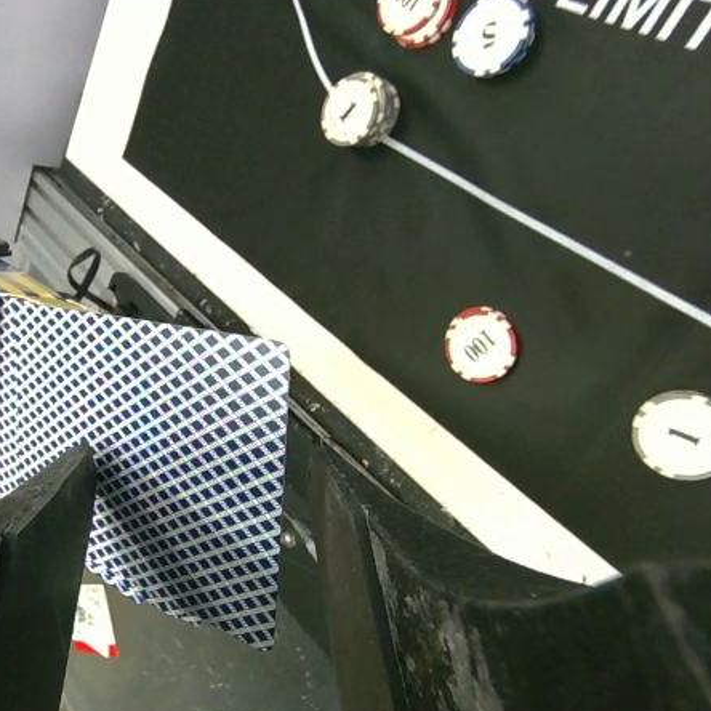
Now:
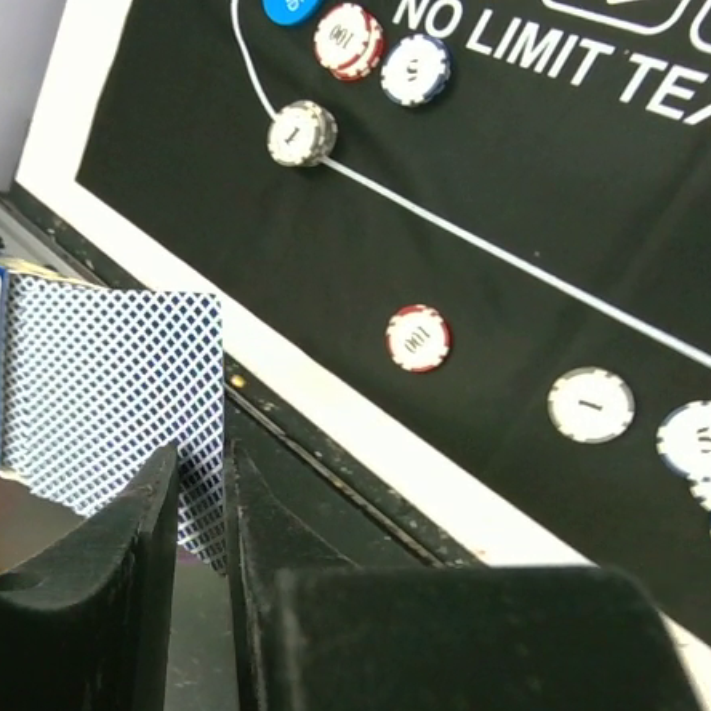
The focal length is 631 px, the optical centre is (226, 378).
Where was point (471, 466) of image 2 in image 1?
[535, 492]
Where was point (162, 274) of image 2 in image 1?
[208, 260]
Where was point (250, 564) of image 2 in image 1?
on the gripper
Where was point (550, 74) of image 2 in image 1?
[659, 36]
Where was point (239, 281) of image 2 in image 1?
[286, 270]
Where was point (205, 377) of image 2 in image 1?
moved
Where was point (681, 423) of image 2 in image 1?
out of view
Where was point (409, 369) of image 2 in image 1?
[468, 378]
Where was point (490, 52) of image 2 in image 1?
[585, 11]
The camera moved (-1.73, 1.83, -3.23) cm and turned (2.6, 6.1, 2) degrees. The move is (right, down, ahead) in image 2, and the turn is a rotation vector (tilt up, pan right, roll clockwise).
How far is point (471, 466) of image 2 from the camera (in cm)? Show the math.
Same point in image 1: (535, 492)
Lens distortion: small
Corrected for the turn = (535, 492) rotated by (-2.6, -6.1, -2) degrees = (462, 507)
Disparity in y = 507 - 466 = 41 px
Pixels from centre = 507 - 378 = 129 px
Depth = (focal length · move down - pixels from centre · move ahead) / disparity = (631 · 1.83 - 129 · (-3.23)) / 41 = (1154.73 - (-416.67)) / 41 = 1571.4 / 41 = 38.3 cm
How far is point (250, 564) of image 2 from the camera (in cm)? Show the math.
Same point in image 1: it moves with the camera, so can't triangulate
Depth ≈ 8.1 cm
